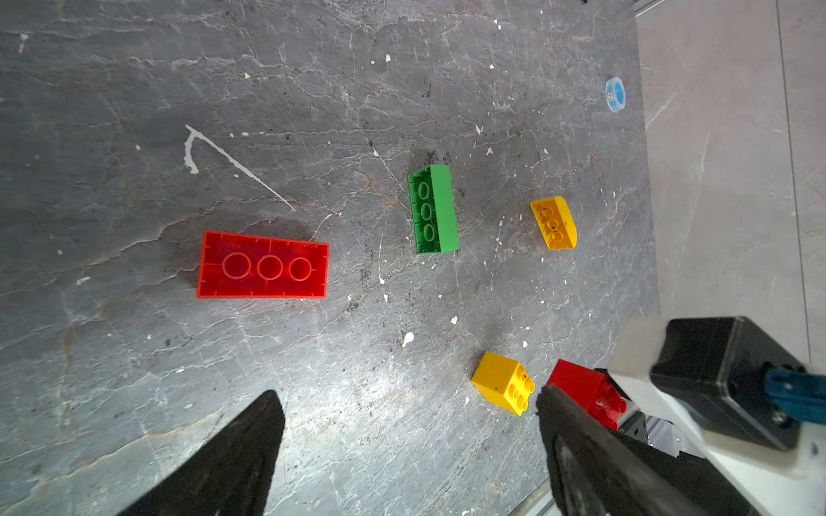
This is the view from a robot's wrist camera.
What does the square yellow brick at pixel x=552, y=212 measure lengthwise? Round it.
6 centimetres
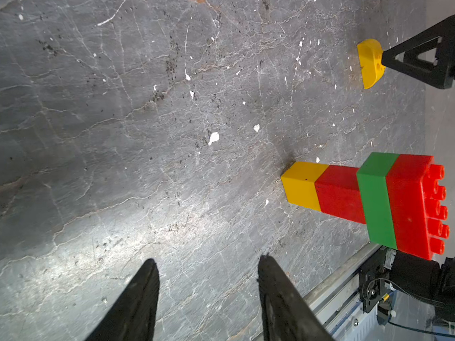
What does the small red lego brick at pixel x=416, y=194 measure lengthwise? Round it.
7 centimetres
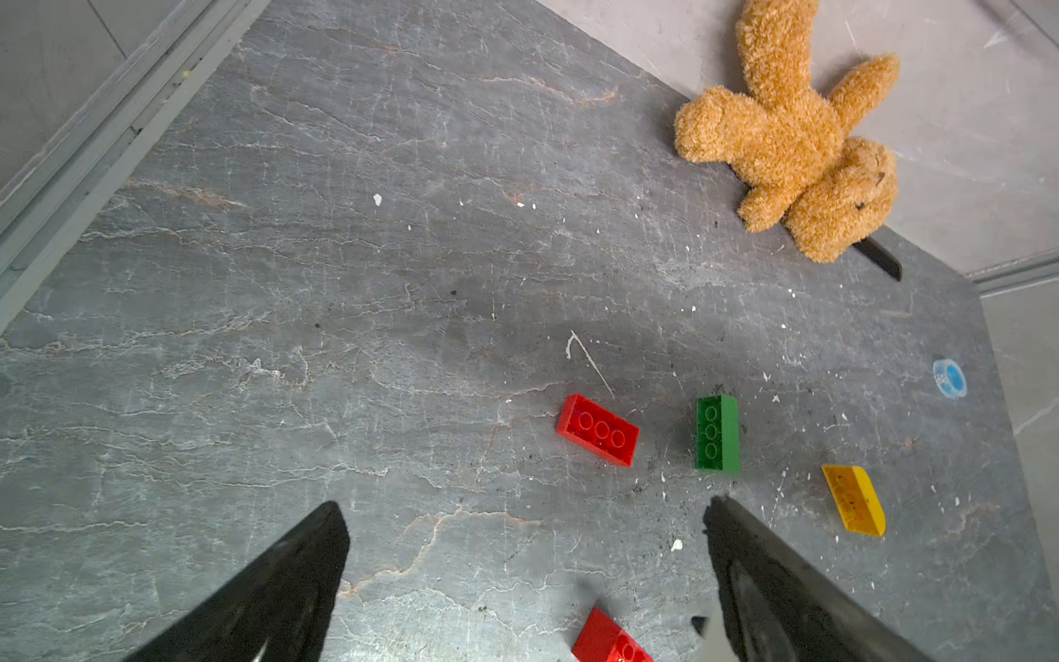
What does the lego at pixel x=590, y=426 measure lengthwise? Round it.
7 centimetres
